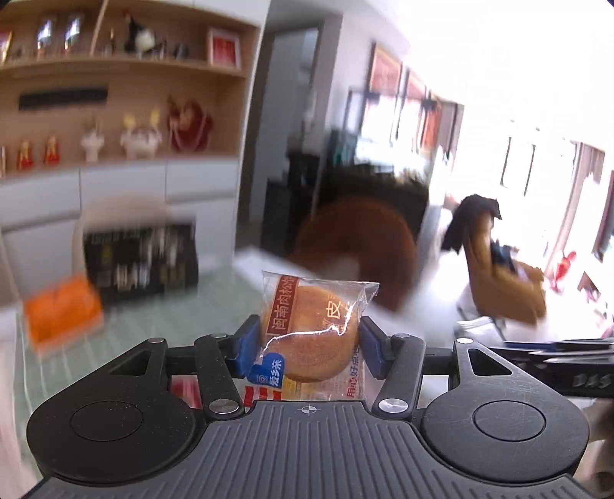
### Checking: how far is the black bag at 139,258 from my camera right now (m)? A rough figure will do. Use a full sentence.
The range from the camera to the black bag at 139,258 is 0.5 m.

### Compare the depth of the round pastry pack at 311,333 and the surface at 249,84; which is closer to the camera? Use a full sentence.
From the camera's viewpoint, the closer of the round pastry pack at 311,333 and the surface at 249,84 is the round pastry pack at 311,333.

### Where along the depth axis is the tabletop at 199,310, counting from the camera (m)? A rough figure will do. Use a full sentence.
The tabletop at 199,310 has a depth from the camera of 0.5 m.

